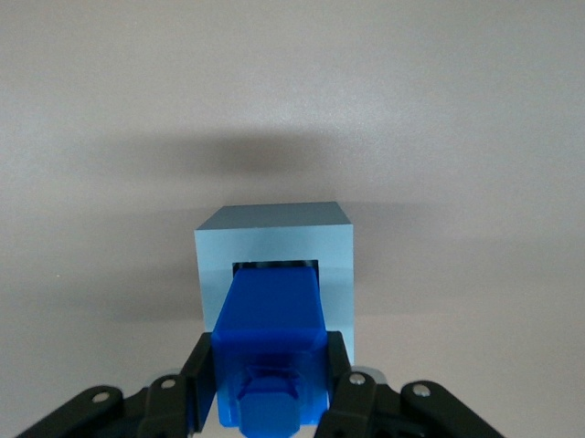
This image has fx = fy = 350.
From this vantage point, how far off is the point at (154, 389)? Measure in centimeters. It's roughly 10.3 centimeters from the lens.
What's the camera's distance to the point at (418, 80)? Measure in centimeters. Looks like 26.1 centimeters.
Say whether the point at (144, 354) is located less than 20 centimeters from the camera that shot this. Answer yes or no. no
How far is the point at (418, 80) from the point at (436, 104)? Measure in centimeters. The distance is about 2.3 centimeters.
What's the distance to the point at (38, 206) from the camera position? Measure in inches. Estimated at 11.0 inches.
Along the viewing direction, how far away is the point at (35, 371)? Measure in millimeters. The depth is 307 millimeters.
